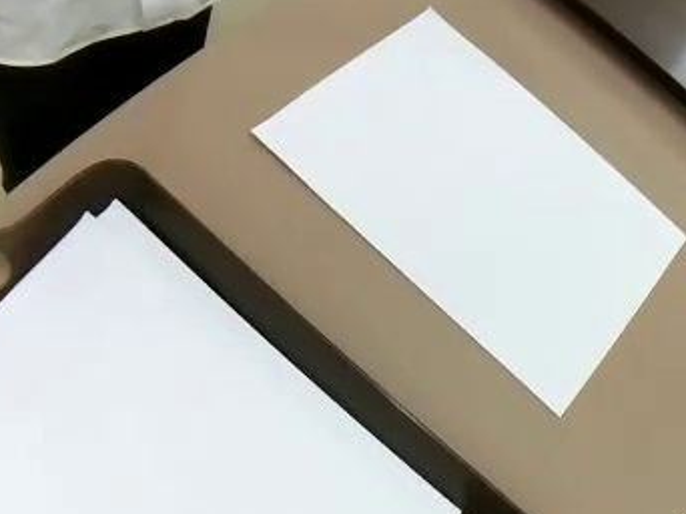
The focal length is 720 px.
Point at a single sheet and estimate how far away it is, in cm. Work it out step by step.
Position in the image: (472, 207)
Endpoints: (341, 68), (624, 327)
Span in the image = sqrt((624 - 341)^2 + (327 - 68)^2) = 384 px
Real span: about 29.6 cm
Distance from the camera = focal length * real span / span in the image = 720 * 29.6 / 384 = 55.5 cm
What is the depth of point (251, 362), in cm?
43.4
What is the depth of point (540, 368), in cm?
50.1
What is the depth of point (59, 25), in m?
0.515
